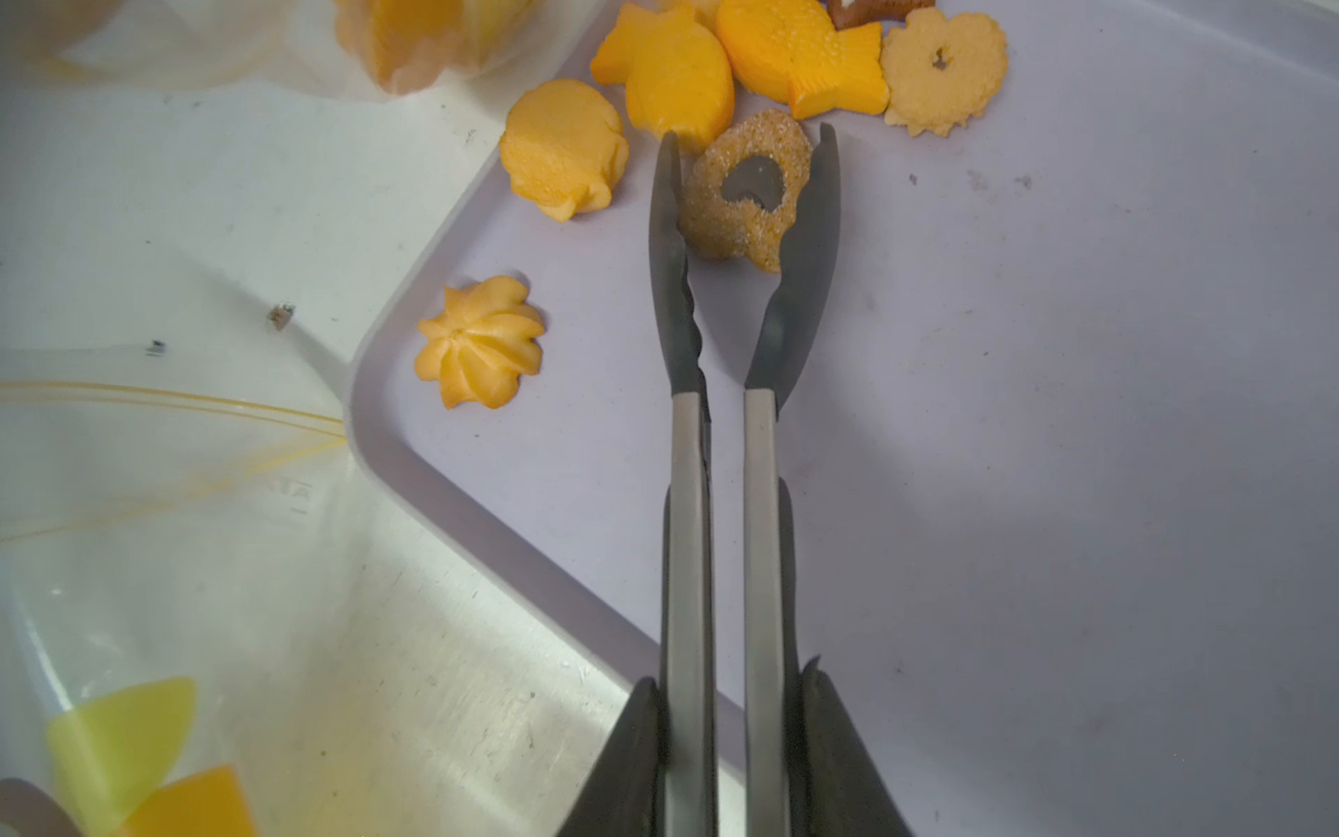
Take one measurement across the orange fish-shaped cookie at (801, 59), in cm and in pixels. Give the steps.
Physical size ~ 4.8 cm
Edges: (729, 59), (879, 59)
Size in the image = 879 - 729 = 150 px
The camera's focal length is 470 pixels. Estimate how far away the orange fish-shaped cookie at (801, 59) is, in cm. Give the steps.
Distance from the camera = focal length * physical size / size in the image = 470 * 4.8 / 150 = 15.0 cm
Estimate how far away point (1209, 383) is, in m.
0.14
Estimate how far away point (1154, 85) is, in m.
0.16
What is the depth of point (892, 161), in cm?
16.0
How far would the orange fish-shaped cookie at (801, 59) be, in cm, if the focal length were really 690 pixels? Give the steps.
Distance from the camera = focal length * physical size / size in the image = 690 * 4.8 / 150 = 22.1 cm
